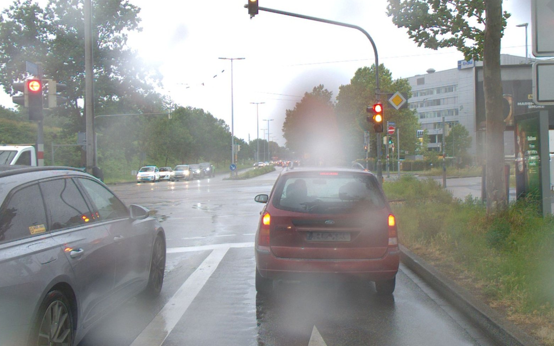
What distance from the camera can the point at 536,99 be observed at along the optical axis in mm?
6731

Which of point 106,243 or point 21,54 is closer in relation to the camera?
point 106,243

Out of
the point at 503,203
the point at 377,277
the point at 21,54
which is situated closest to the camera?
the point at 377,277

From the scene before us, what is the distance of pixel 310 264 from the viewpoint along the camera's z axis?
6.01 meters

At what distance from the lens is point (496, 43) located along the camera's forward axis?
6.91m

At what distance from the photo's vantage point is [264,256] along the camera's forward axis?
6110mm

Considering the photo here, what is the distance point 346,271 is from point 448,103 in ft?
8.37

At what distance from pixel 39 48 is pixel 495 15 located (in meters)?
62.3

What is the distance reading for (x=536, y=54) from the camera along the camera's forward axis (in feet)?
22.1

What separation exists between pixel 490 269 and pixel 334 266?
2.17m

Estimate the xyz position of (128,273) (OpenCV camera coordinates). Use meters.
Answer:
(-1.31, 0.85, 5.15)

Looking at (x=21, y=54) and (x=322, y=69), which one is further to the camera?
(x=21, y=54)

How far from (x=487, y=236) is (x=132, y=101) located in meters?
55.0

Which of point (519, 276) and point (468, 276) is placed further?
point (468, 276)

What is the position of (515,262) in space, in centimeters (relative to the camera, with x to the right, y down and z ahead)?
(295, 106, 693)

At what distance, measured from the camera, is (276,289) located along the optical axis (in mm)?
6068

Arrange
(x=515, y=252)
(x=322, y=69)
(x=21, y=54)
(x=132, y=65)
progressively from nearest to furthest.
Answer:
(x=515, y=252)
(x=322, y=69)
(x=21, y=54)
(x=132, y=65)

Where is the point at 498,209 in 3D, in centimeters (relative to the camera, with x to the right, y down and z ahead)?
(405, 64, 1023)

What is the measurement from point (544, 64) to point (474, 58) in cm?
82

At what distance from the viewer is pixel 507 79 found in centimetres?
686

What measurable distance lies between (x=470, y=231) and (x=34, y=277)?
8.11m

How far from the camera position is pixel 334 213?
6084 millimetres

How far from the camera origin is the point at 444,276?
7.03 metres
